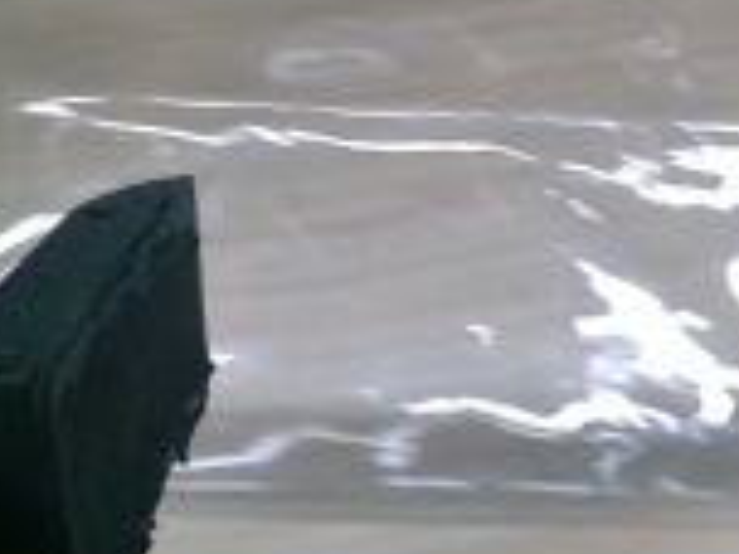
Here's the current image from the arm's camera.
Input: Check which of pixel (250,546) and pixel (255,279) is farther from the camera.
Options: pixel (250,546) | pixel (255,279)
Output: pixel (255,279)
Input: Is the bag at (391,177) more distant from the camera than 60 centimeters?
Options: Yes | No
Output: No
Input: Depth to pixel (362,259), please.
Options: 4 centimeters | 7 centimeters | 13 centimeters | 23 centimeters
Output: 23 centimeters
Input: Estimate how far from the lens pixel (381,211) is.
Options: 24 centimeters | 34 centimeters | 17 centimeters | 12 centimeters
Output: 24 centimeters
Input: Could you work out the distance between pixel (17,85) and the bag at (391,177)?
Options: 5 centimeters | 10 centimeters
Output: 10 centimeters
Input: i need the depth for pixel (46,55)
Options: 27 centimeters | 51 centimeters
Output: 27 centimeters
